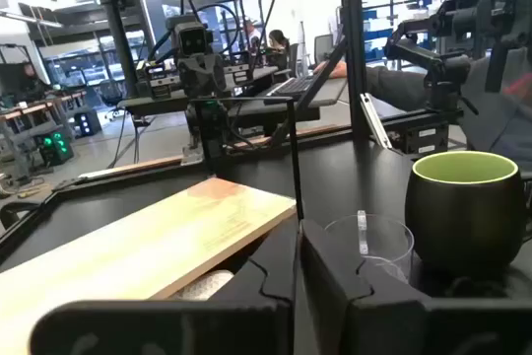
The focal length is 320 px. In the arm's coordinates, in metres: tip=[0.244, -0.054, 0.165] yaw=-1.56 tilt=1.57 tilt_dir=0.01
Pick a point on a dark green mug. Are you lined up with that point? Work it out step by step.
Dark green mug: pixel (471, 209)
Going straight down, the gripper lands: below the image
Gap right in the image ≈ 0.153 m
Gap up in the image ≈ 0.152 m
Image right, in the arm's axes = (cos(yaw), sin(yaw)) = (cos(-1.56), sin(-1.56)) = (0.011, -1.000)
Image up, in the arm's axes = (-sin(yaw), cos(yaw)) = (1.000, 0.011)
Move = gap right × image right + gap up × image up = 0.153 × (0.011, -1.000) + 0.152 × (1.000, 0.011) = (0.154, -0.151) m
Target = tip + move = (0.244, -0.054) + (0.154, -0.151) = (0.398, -0.205) m
Length of the move = √(0.154² + (-0.151)²) = 0.216 m
Lined up (within 0.02 m)? 0.216 ≥ 0.02, so no
